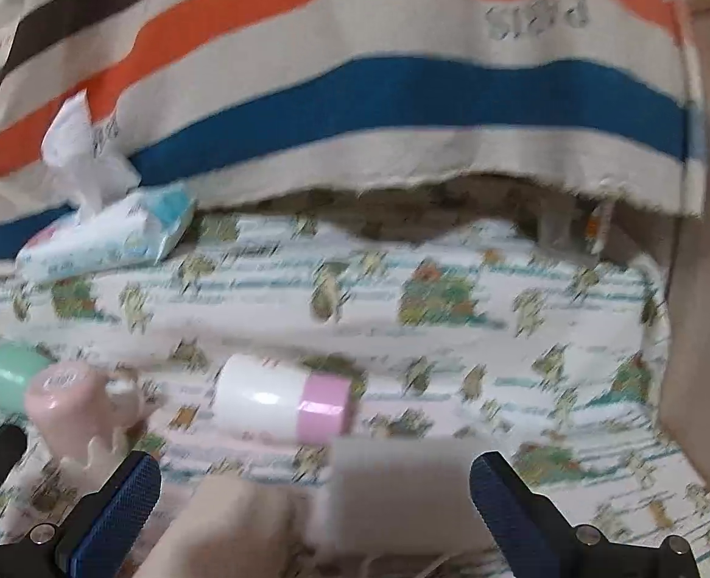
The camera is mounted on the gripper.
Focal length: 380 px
Report the depth value at the surface at [400, 549]. Answer in centimetres. Use a full sentence.
Seen from the camera, the surface at [400, 549] lies at a depth of 17.9 cm.
Report the depth value at the surface at [412, 206]. Answer in centimetres. Use a full sentence.
Seen from the camera, the surface at [412, 206] lies at a depth of 45.8 cm.
Report the depth value at the surface at [246, 341]. Answer in centimetres. Use a full sentence.
Seen from the camera, the surface at [246, 341] lies at a depth of 34.5 cm.
Report the depth value at the surface at [613, 461]. Answer in centimetres. Use a full sentence.
Seen from the camera, the surface at [613, 461] lies at a depth of 27.4 cm.
Report the depth value at the surface at [101, 512]. Answer in centimetres. Use a full sentence.
Seen from the camera, the surface at [101, 512] lies at a depth of 6.0 cm.
